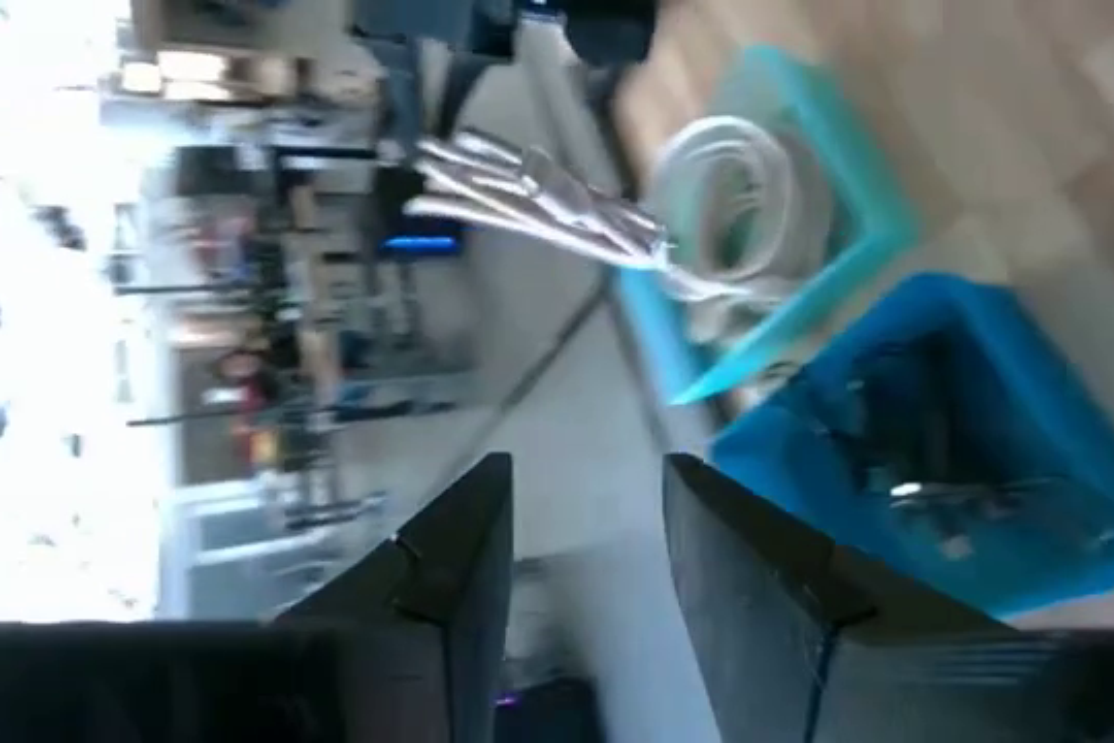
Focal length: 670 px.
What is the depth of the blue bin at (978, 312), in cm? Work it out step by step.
Real size: about 19.0 cm
Opposite edges: (831, 341), (1050, 604)
Apparent size = sqrt((1050 - 831)^2 + (604 - 341)^2) = 342 px
Depth = focal length * real size / apparent size = 670 * 19.0 / 342 = 37.2 cm
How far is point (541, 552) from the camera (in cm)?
311.0
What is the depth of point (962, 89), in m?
0.421
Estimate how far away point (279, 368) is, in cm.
374.6
